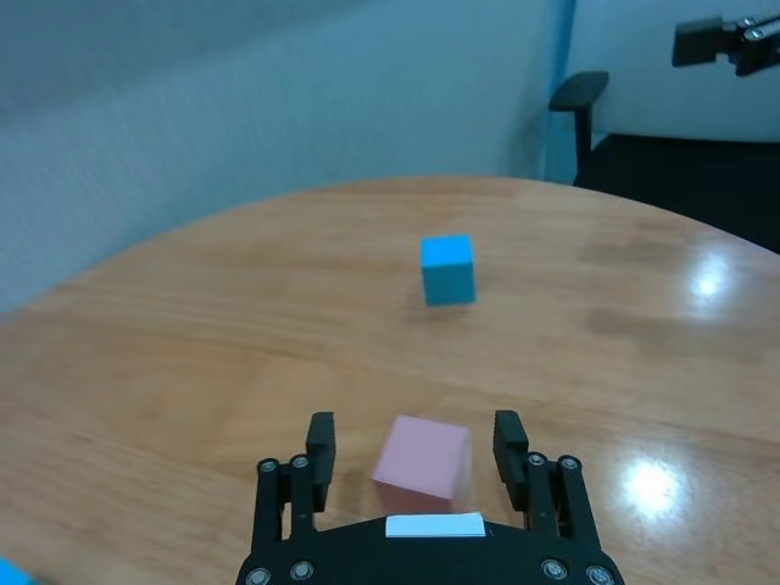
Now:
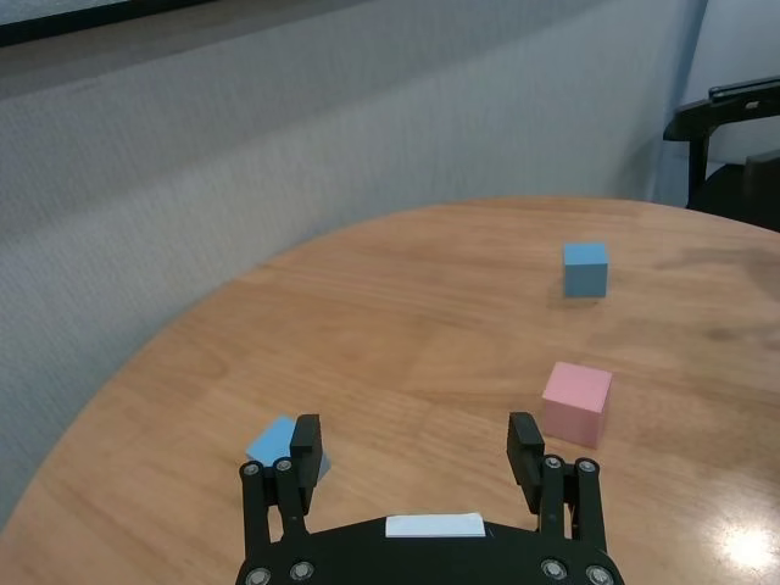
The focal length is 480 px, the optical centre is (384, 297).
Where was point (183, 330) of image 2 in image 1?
out of view
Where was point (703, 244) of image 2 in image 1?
[585, 227]
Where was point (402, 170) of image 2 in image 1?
[253, 152]
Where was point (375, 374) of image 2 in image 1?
[175, 440]
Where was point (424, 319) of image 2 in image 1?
[252, 350]
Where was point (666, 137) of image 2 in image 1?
[551, 107]
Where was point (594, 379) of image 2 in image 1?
[443, 442]
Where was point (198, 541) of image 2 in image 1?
out of view
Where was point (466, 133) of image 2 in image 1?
[330, 106]
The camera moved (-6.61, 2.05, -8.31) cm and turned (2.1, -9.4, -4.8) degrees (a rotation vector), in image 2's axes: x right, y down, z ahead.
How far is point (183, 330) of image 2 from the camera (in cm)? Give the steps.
Match in image 1: out of view, so can't triangulate
Estimated depth ≈ 43.4 cm
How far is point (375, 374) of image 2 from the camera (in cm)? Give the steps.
Match in image 1: (175, 440)
Lens distortion: small
With the camera's turn undone = (175, 440) rotated by (-2.1, 9.4, 4.8) degrees = (250, 437)
Parallax in x = 250 - 375 = -125 px
Pixels from centre = 250 - 384 = -134 px
Depth = (focal length × move right - pixels from centre × move ahead) / parallax = (480 × (-6.61) - (-134) × (-8.31)) / (-125) = (-3172.8 - 1113.54) / (-125) = -4286.34 / (-125) = 34.3 cm
